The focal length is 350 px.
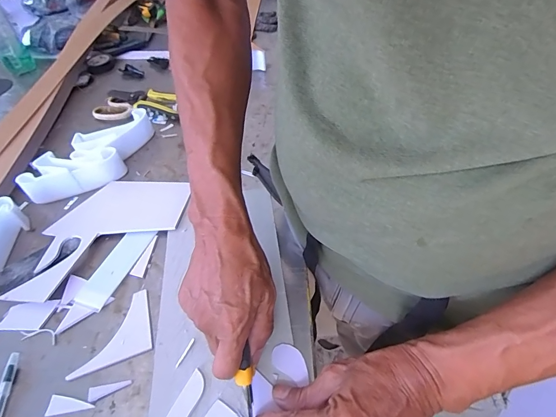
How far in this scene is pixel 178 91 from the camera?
32.9cm

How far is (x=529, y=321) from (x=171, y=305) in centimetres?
32.5

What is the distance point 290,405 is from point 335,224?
16.0 centimetres

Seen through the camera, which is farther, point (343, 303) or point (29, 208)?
point (29, 208)

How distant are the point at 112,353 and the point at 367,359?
253 millimetres

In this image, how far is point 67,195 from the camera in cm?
51.8

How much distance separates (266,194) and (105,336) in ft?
0.823

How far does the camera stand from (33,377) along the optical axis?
1.153ft

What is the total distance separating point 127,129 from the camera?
560mm

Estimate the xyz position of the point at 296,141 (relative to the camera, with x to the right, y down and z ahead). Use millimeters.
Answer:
(14, -48, 257)

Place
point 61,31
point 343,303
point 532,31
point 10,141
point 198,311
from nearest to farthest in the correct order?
point 532,31 → point 198,311 → point 343,303 → point 10,141 → point 61,31

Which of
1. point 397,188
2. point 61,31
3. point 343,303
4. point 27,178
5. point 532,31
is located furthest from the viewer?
point 61,31

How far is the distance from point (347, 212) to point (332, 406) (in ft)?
0.448

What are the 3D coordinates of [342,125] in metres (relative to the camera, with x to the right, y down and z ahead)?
(0.042, -0.054, 0.228)

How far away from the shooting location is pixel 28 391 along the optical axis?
34.2cm

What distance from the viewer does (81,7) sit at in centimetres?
103.5

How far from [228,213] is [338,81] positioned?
145mm

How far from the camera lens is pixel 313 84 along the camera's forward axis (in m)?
0.242

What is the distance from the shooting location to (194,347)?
1.153 ft

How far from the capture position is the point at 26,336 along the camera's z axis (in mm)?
379

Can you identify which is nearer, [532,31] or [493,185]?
[532,31]

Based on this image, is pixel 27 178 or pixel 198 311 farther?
pixel 27 178

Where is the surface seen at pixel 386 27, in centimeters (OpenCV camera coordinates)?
(5.2, -8.7, 17.0)
